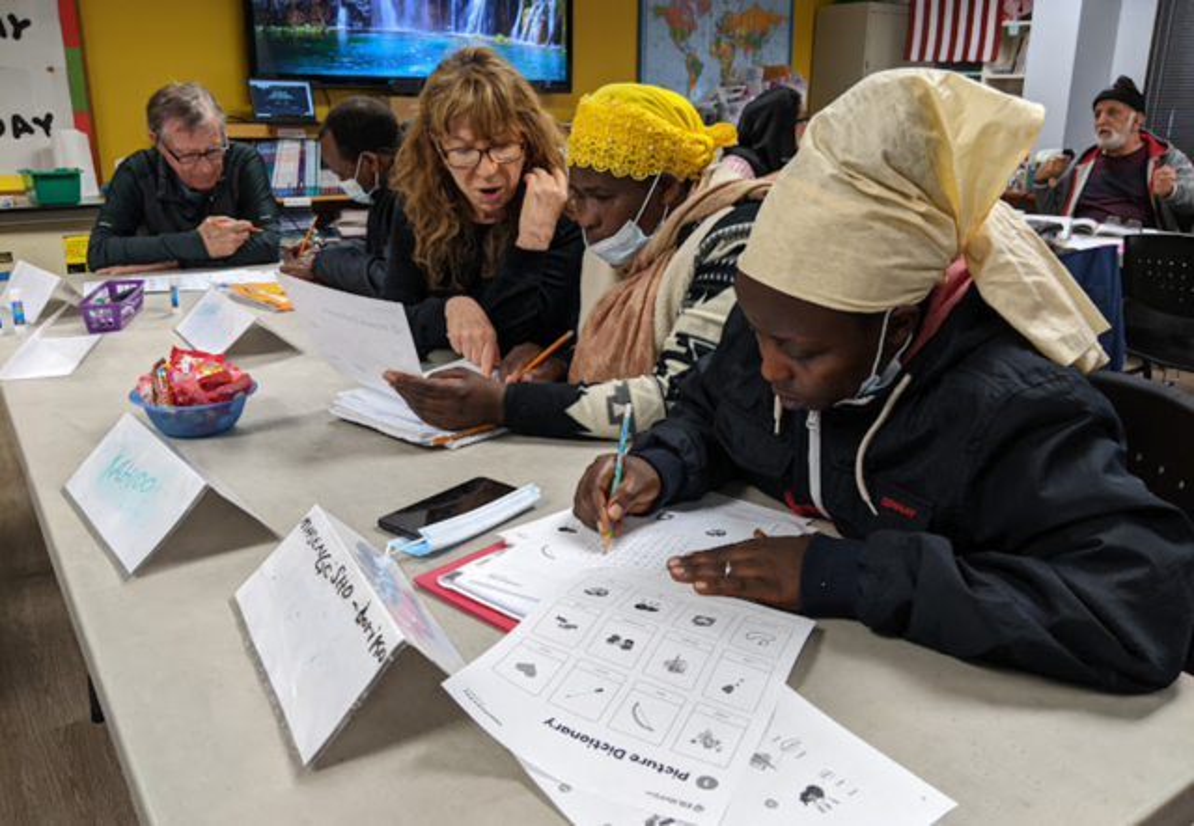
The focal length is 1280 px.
How do the smartphone on table at (x=443, y=506) and the blue plastic basket at (x=194, y=416) compare, which is closer to the camera?
the smartphone on table
How far away from the viewer does the red folder at (x=459, y=597) sit?
about 1.2m
